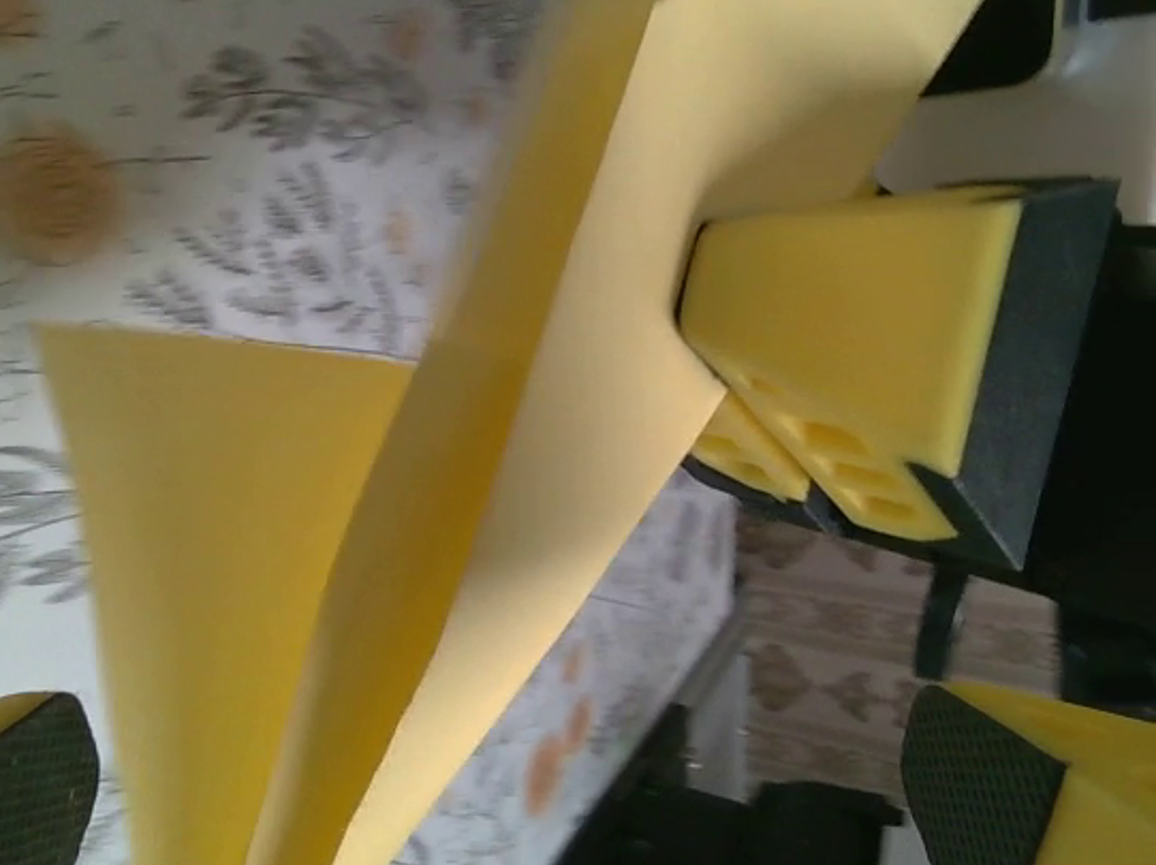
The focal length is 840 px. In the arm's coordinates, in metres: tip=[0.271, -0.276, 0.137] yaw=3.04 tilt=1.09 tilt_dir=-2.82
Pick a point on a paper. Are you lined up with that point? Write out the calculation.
Paper: pixel (731, 67)
Where the gripper would land if lowered straight down: (460, 718)
Error right in the image ≈ 0.020 m
Error up in the image ≈ 0.074 m
Image right, in the arm's axes = (cos(yaw), sin(yaw)) = (cos(3.04), sin(3.04)) = (-0.995, 0.101)
Image up, in the arm's axes = (-sin(yaw), cos(yaw)) = (-0.101, -0.995)
Move = error right · image right + error up · image up = 0.020 · (-0.995, 0.101) + 0.074 · (-0.101, -0.995) = (-0.027, -0.072) m
New position = tip + move = (0.271, -0.276) + (-0.027, -0.072) = (0.244, -0.348) m
Length of the move = √((-0.027)² + (-0.072)²) = 0.077 m
Lined up (within 0.02 m)? 0.077 ≥ 0.02, so no
